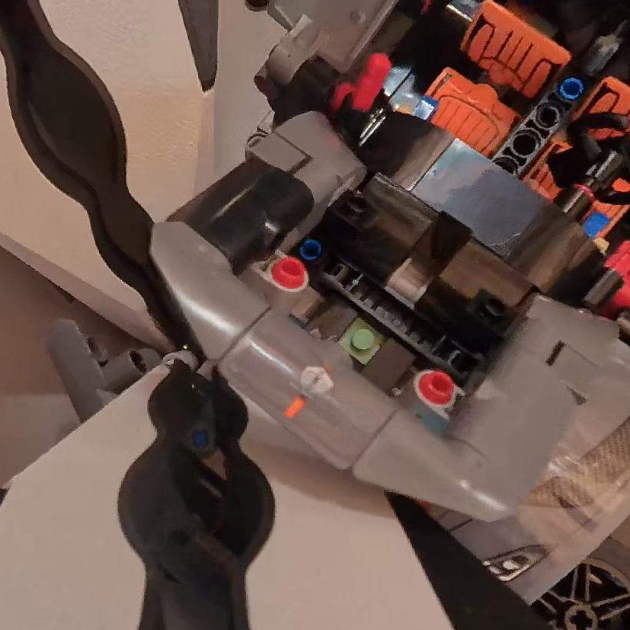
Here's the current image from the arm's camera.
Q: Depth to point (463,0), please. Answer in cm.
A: The depth is 17.2 centimeters.
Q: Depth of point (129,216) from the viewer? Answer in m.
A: The depth is 0.142 meters.
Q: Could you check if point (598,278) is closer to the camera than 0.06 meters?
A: Nope
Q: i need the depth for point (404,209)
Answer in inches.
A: Close to 5.4 inches.
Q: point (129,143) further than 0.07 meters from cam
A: Yep
